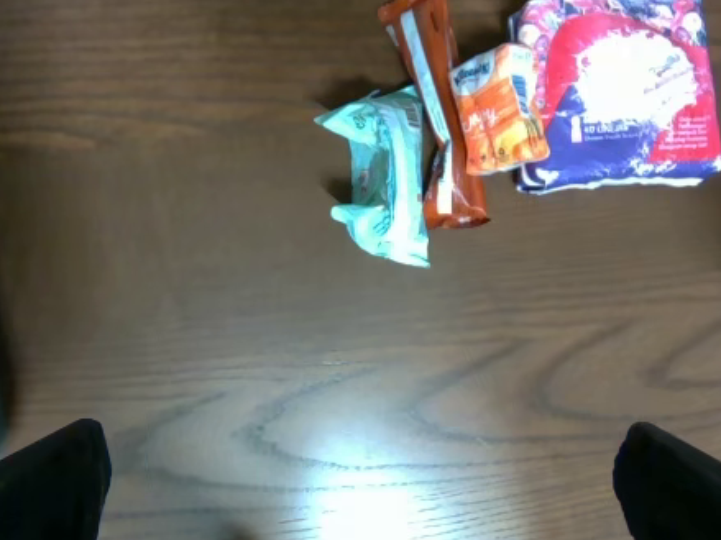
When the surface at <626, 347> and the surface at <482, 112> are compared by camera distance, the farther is the surface at <626, 347>.
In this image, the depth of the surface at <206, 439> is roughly 14.7 inches.
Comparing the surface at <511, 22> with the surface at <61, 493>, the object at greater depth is the surface at <511, 22>.
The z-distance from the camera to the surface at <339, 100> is 14.9 inches.
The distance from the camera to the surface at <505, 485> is 15.6 inches.
